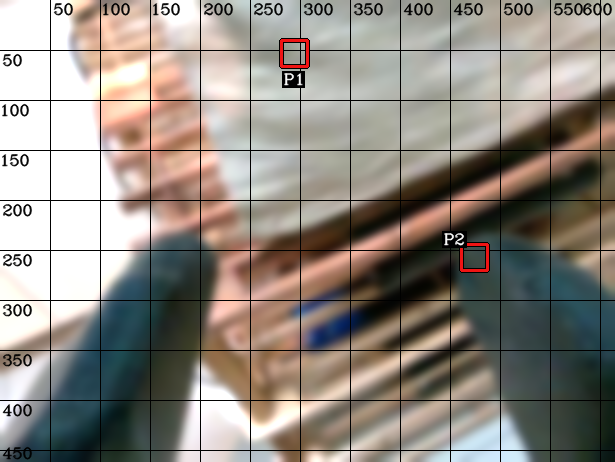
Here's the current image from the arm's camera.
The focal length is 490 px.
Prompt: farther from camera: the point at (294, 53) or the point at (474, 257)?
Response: point at (294, 53)

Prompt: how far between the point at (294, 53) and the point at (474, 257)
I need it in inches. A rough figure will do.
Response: 5

